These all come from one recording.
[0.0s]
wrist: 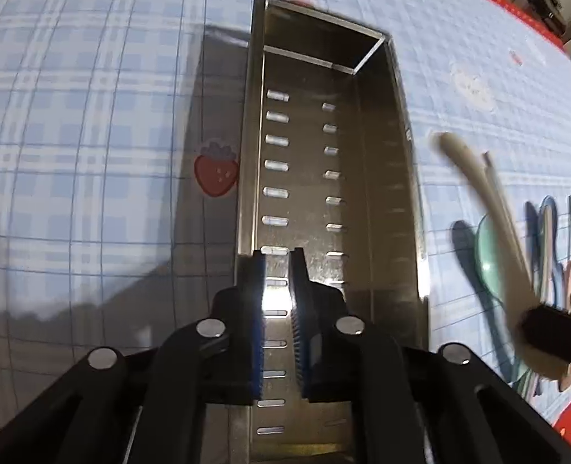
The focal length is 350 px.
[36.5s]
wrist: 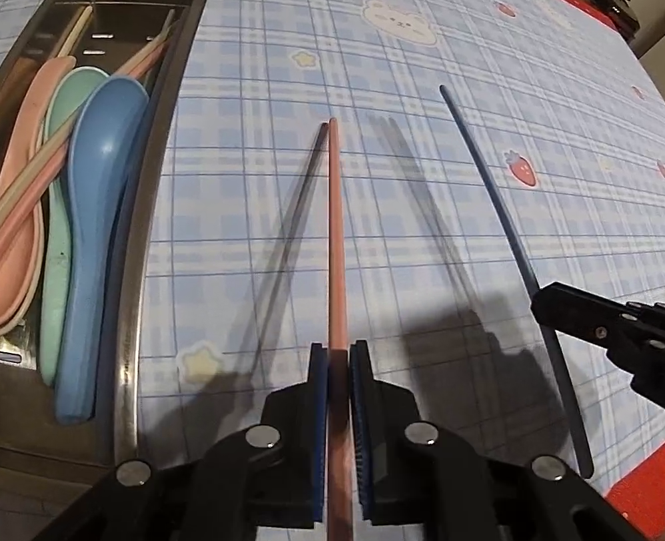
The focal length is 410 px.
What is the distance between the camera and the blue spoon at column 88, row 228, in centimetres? About 13.8 cm
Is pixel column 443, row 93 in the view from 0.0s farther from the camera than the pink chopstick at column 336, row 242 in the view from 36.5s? Yes
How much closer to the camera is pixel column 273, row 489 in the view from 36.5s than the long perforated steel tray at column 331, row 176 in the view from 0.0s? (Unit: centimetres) 13.6 cm
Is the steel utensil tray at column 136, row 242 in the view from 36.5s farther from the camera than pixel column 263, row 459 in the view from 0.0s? No
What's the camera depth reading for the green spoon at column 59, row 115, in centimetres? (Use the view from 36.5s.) About 14.5 cm
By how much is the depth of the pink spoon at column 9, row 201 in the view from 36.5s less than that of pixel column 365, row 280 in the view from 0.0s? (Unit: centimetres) 7.1 cm
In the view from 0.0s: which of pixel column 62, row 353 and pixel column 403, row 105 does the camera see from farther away Pixel column 403, row 105
